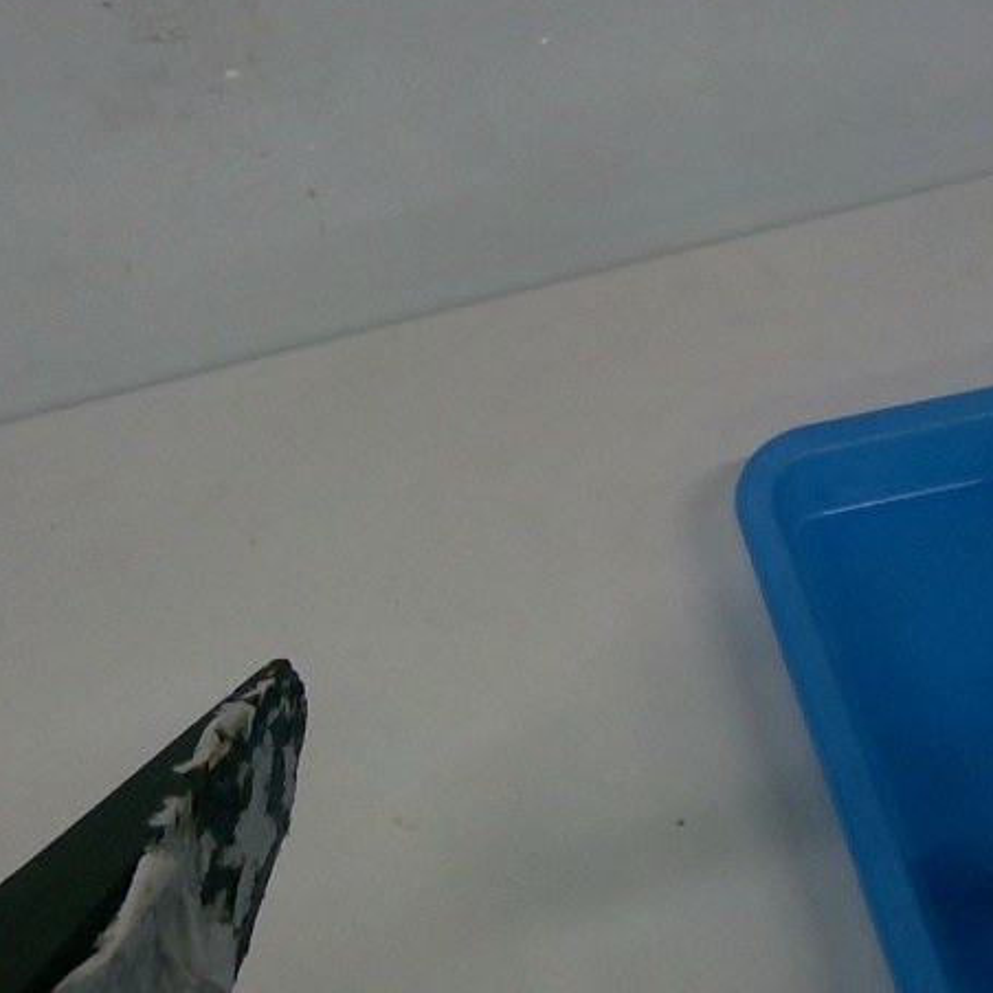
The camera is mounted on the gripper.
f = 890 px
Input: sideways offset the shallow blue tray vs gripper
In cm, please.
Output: 11.8 cm to the right, approximately.
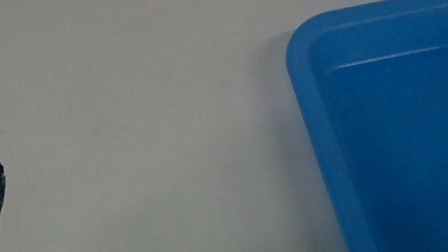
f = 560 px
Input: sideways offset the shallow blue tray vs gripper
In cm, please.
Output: 12.5 cm to the right, approximately.
